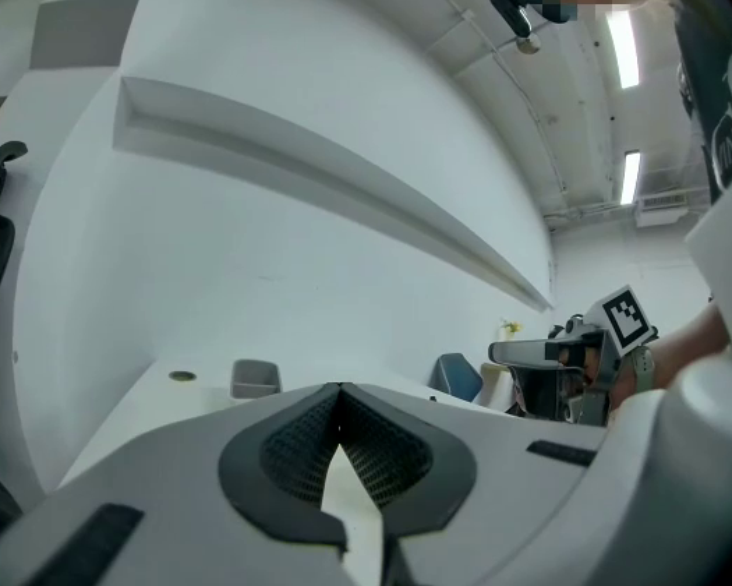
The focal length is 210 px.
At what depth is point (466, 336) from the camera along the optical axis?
1354 mm

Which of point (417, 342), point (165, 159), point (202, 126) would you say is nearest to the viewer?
point (165, 159)

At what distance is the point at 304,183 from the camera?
26.66 inches

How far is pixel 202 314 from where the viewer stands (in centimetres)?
48.7

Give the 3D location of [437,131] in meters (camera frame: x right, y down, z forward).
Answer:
(0.426, -0.886, 0.976)

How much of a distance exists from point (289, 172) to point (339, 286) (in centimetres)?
45.7

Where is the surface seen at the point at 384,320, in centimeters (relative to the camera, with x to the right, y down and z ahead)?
(7.8, 11.6, 90.1)

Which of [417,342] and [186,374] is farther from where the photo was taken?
[417,342]

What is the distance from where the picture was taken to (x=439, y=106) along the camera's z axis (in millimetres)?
1058

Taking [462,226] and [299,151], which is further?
[462,226]

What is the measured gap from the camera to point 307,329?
0.688 m

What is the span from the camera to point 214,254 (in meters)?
0.504

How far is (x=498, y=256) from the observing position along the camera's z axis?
143.5 cm

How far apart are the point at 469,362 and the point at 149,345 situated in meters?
1.669

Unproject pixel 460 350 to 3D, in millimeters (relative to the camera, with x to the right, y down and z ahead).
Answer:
(612, 375, 1312)

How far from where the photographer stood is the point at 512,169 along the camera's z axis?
2.016 metres

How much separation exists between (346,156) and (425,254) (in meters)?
0.649

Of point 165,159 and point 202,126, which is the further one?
point 202,126

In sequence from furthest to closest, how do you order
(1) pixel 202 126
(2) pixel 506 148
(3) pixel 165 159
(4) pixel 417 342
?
1. (2) pixel 506 148
2. (4) pixel 417 342
3. (1) pixel 202 126
4. (3) pixel 165 159

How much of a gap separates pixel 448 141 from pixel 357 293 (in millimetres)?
1059

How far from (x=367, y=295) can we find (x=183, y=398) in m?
0.683

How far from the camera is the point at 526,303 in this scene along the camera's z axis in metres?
2.443

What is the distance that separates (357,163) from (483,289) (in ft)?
4.386
